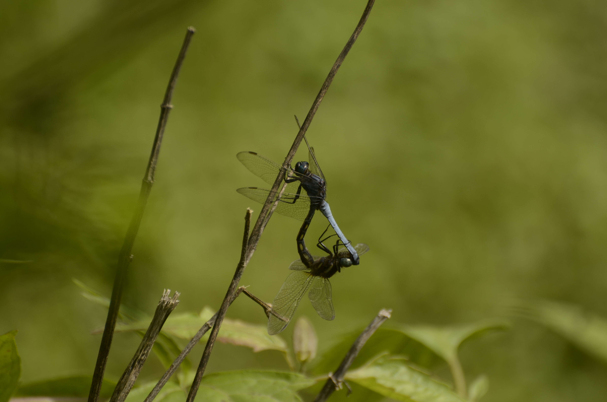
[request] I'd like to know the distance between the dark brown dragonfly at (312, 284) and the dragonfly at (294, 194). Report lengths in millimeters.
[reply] 36 millimeters
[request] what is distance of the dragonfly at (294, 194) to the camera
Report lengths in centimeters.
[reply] 16.8 centimeters
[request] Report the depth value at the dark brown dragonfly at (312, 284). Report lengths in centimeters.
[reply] 15.7 centimeters
